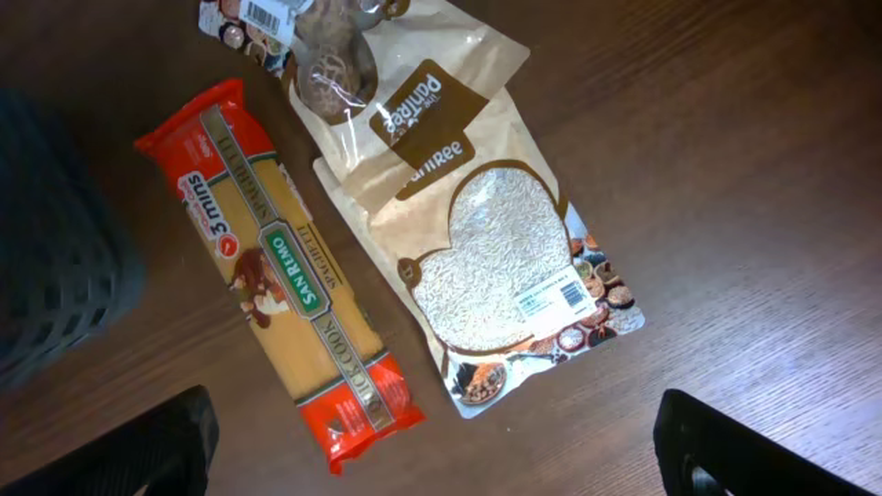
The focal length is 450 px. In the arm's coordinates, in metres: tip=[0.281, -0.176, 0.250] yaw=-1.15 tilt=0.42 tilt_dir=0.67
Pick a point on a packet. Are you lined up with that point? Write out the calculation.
Packet: at (210, 146)
Going straight down, the gripper lands at: (474, 288)
Gap right in the image ≈ -0.202 m
Gap up in the image ≈ 0.106 m
Image right, in the arm's axes = (cos(yaw), sin(yaw)) = (cos(-1.15), sin(-1.15)) = (0.408, -0.913)
Image up, in the arm's axes = (-sin(yaw), cos(yaw)) = (0.913, 0.408)
Move = gap right × image right + gap up × image up = -0.202 × (0.408, -0.913) + 0.106 × (0.913, 0.408) = (0.014, 0.228) m
Target = tip + move = (0.281, -0.176) + (0.014, 0.228) = (0.295, 0.052) m
Distance to move = √(0.014² + 0.228²) = 0.228 m
Lined up (within 0.02 m)? 0.228 ≥ 0.02, so no
